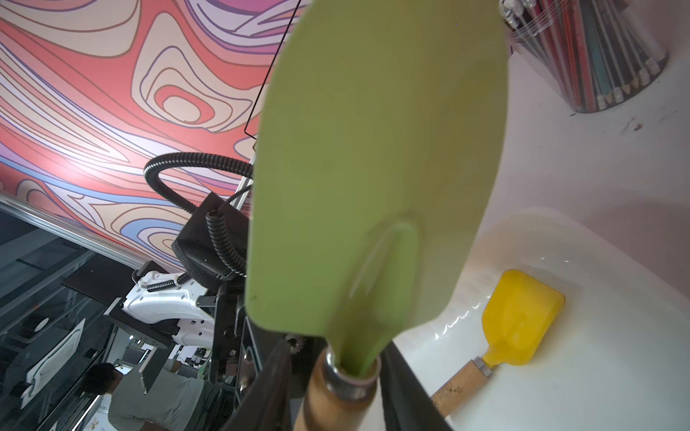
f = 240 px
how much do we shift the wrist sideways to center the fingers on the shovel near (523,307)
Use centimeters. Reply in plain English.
Measured left/right from the fingertips, the shovel near (523,307) sits 19.9 centimeters right.
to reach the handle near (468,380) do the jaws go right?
yep
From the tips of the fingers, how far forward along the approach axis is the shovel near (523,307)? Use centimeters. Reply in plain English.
Along the tool axis, the shovel near (523,307) sits beyond the tool tip by 12.6 centimeters.
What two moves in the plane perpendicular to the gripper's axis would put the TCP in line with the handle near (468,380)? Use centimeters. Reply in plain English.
The in-plane displacement from the gripper axis to the handle near (468,380) amounts to 15.0 centimeters right and 18.7 centimeters down.
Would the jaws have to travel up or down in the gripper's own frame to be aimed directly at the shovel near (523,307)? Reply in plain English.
To aim directly at the shovel near (523,307), the end effector must shift, in its own frame, down.
